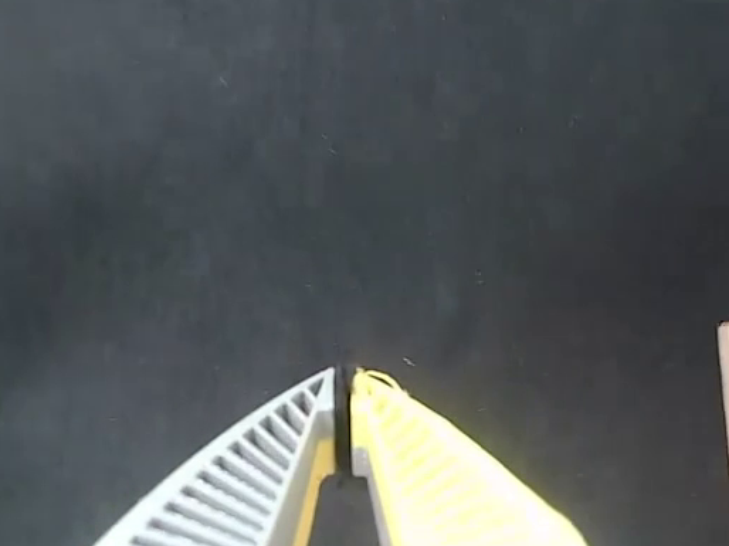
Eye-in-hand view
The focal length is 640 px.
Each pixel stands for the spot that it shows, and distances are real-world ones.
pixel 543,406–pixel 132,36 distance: 24.2 cm.
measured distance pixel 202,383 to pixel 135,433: 3.5 cm.
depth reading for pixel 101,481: 27.0 cm.
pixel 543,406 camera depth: 24.6 cm.
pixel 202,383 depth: 26.9 cm.
